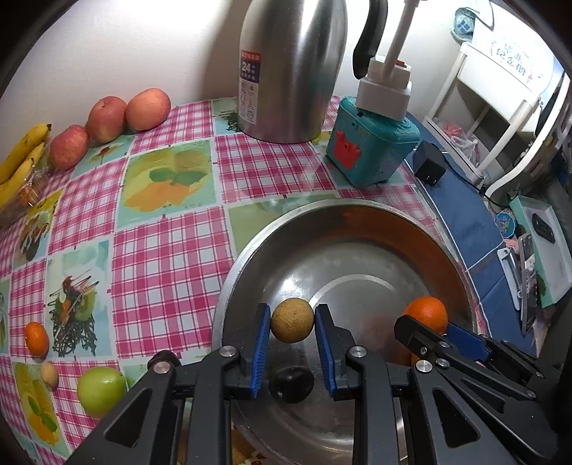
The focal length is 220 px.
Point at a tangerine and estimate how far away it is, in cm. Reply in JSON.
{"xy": [428, 310], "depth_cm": 12.7}
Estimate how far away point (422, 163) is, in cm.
25.6
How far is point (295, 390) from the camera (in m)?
0.125
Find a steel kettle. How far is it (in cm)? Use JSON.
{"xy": [271, 73], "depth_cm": 17.5}
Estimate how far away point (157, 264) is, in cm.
16.8
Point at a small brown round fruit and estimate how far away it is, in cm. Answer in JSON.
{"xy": [292, 317], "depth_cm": 11.2}
